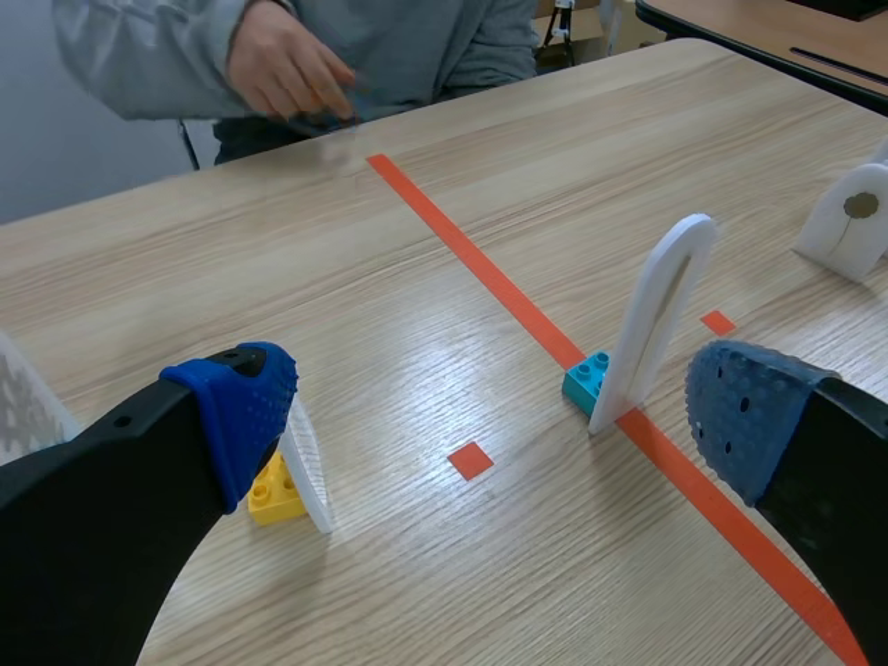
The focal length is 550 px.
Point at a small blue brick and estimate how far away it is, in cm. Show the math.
Pixel: (586, 382)
Endpoints: (575, 404), (592, 354)
Span in pixels = sqrt((592 - 575)^2 + (404 - 354)^2) = 53 px
Real span ≈ 3.4 cm
Distance = focal length * real span / span in pixels = 550 * 3.4 / 53 = 35.3 cm
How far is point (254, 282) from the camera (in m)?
0.414
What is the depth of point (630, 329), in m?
0.270
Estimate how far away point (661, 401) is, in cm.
35.1
